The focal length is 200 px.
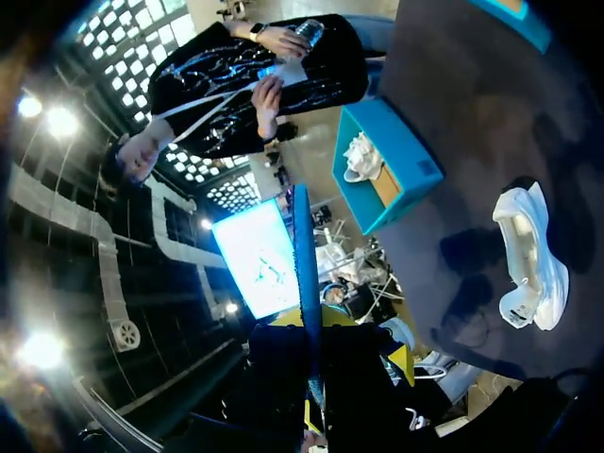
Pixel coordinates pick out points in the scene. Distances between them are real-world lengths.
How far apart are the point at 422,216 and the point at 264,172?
277.51 inches

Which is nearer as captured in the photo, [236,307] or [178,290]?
[178,290]

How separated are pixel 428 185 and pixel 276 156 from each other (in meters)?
7.219

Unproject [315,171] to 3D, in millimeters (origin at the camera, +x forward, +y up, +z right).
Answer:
(4759, 1502, 9)

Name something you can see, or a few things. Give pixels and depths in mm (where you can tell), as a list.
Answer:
- thin blue strip (302,274)
- teal box (420,169): 403 mm

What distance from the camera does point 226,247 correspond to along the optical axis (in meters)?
1.660

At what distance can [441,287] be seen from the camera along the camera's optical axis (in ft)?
1.863

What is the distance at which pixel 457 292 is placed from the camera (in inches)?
19.10

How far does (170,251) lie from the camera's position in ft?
15.841

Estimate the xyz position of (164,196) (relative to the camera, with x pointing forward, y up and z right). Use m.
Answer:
(5.175, 1.181, -5.031)

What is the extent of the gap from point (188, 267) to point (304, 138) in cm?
531.9

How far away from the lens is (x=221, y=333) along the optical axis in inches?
219.87

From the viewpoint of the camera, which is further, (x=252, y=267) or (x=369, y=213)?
(x=252, y=267)

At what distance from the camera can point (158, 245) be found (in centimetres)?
444.9

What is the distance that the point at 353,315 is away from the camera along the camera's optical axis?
259.6 cm

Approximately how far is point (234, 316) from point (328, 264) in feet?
18.180

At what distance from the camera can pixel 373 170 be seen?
0.651 m
